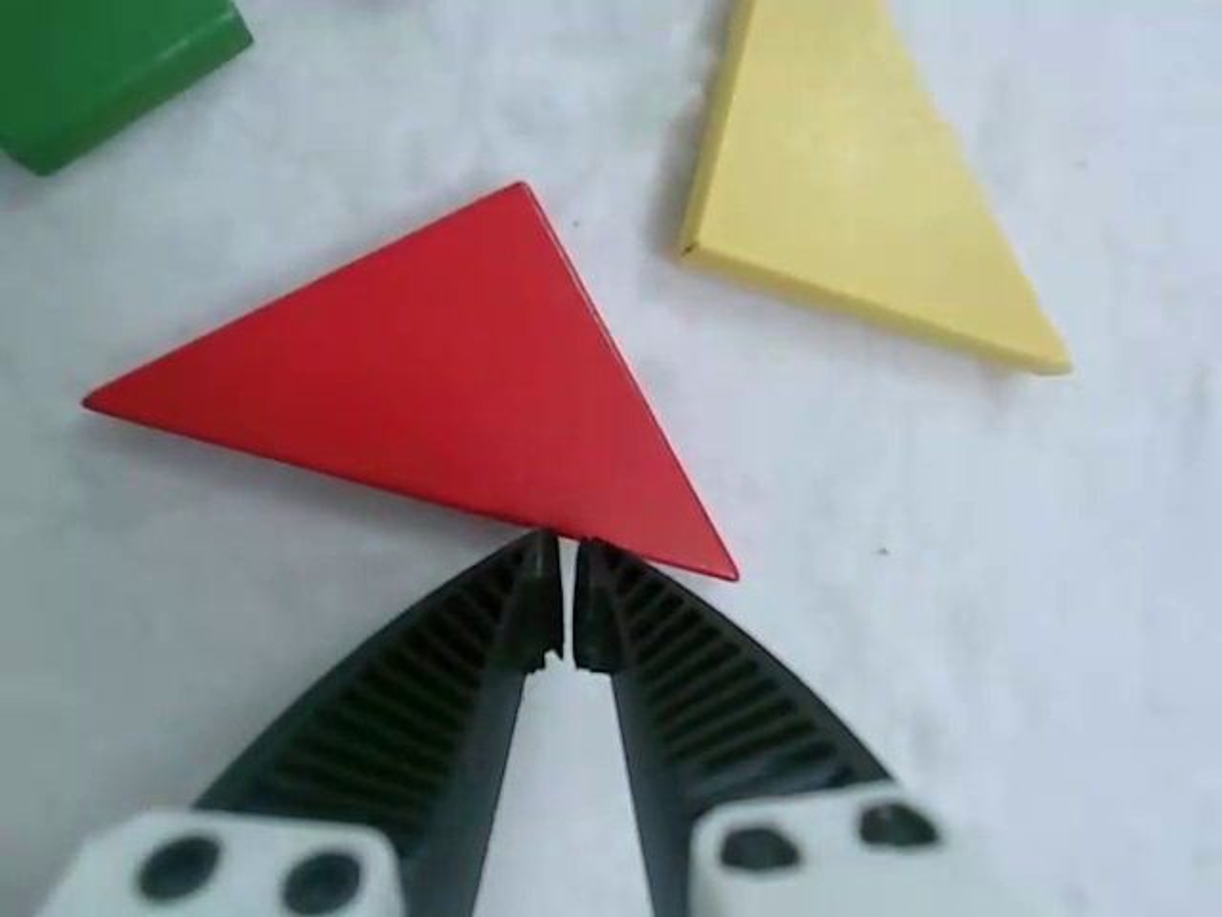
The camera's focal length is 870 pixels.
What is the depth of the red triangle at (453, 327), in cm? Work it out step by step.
Actual span ≈ 4.6 cm
Edges: (409, 495), (489, 194)
Span in pixels = √((489 − 409)² + (495 − 194)²) = 311 px
Depth = focal length × actual span ÷ span in pixels = 870 × 4.6 ÷ 311 = 12.9 cm
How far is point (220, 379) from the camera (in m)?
0.120
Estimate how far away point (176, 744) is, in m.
0.127
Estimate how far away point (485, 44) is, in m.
0.139
